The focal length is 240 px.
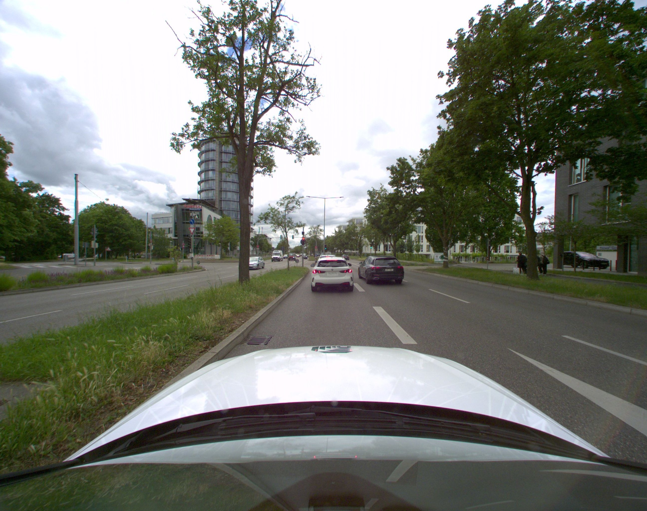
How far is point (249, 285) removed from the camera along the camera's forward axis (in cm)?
859

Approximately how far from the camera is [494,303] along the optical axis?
23.8ft

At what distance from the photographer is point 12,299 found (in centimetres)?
939

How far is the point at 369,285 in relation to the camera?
12.0m

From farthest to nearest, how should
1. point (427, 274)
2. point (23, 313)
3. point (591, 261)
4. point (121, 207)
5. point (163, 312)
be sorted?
point (121, 207), point (591, 261), point (427, 274), point (23, 313), point (163, 312)

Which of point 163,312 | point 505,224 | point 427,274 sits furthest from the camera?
point 505,224

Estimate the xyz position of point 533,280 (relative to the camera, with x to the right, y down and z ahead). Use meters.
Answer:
(9.41, 1.20, 11.09)

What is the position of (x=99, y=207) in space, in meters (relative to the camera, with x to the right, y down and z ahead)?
(-50.26, -10.22, 53.37)

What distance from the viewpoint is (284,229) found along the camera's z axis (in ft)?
62.3

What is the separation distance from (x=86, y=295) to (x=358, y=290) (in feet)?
37.1

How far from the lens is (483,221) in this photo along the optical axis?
33.0 meters

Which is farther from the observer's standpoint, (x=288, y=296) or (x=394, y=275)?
(x=394, y=275)

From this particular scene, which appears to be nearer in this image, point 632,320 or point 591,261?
point 632,320

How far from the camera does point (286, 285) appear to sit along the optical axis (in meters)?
10.6

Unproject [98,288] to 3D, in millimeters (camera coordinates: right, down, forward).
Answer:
(-11699, 1741, 12359)

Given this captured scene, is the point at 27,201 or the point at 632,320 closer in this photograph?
the point at 632,320

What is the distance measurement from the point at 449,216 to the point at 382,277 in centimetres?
1306

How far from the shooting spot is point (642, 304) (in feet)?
19.7

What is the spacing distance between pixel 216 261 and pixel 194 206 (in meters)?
27.5

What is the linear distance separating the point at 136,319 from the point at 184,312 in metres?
0.88

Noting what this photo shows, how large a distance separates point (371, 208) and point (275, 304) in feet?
98.5

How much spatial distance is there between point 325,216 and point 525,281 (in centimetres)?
3407

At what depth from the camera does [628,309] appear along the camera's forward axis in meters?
5.98
